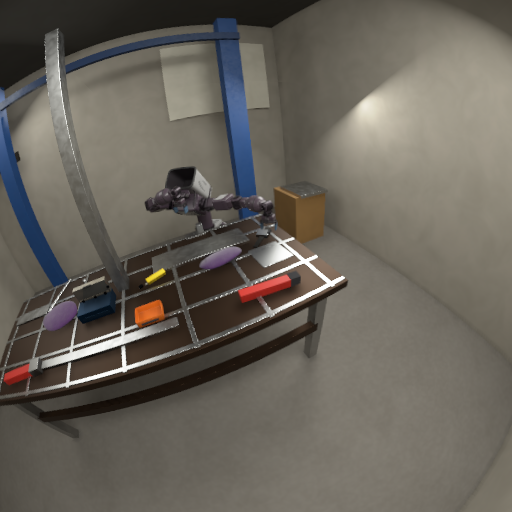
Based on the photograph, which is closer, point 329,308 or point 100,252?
point 100,252

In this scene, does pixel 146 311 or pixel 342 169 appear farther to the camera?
pixel 342 169

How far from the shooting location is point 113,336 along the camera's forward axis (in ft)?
3.215

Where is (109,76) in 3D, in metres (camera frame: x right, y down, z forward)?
(-2.059, -2.523, 1.905)

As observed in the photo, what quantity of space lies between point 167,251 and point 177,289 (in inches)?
19.89

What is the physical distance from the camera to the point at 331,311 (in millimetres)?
2050

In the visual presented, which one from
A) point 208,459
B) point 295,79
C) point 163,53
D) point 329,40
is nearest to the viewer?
point 208,459

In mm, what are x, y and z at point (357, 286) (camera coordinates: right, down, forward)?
(1125, 338, 2276)

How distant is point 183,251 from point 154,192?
2.117 meters

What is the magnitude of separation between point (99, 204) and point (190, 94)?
7.062 feet

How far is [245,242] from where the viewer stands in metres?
1.607

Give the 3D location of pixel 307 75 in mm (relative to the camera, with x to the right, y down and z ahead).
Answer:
(738, -2586, 2392)

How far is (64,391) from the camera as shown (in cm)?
67.2

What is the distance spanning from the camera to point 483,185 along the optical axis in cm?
109.2

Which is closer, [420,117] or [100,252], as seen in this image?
[100,252]

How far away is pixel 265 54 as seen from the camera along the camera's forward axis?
2640 mm

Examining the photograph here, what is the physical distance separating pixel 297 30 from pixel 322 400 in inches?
173.95

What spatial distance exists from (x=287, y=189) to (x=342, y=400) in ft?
8.194

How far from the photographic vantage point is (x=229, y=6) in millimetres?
1559

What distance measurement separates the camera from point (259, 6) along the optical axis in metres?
1.619

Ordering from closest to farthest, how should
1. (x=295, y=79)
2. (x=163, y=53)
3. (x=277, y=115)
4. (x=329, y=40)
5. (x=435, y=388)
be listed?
(x=435, y=388) → (x=329, y=40) → (x=163, y=53) → (x=295, y=79) → (x=277, y=115)

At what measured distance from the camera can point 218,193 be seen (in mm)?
3636

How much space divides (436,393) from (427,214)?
1.681m
